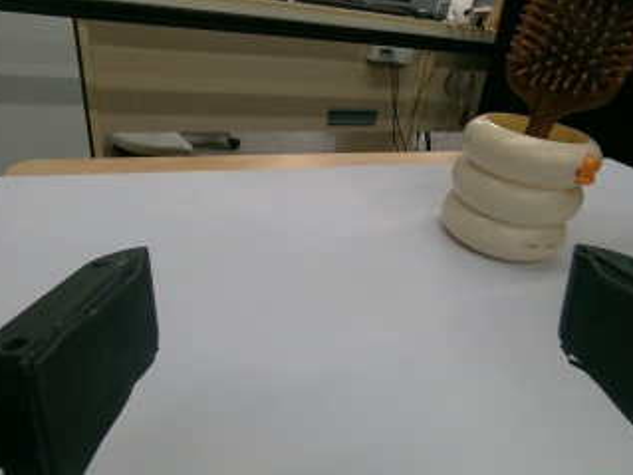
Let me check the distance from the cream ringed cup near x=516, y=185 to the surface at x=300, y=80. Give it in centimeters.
Approx. 129.0 cm
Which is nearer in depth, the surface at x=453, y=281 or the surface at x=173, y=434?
The surface at x=173, y=434
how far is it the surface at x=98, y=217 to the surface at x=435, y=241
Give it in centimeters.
Approx. 27.0 cm
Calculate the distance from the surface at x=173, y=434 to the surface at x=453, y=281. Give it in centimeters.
Approx. 21.4 cm
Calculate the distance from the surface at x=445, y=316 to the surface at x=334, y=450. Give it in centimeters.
Approx. 12.5 cm
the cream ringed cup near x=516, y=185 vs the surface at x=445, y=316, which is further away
The cream ringed cup near x=516, y=185
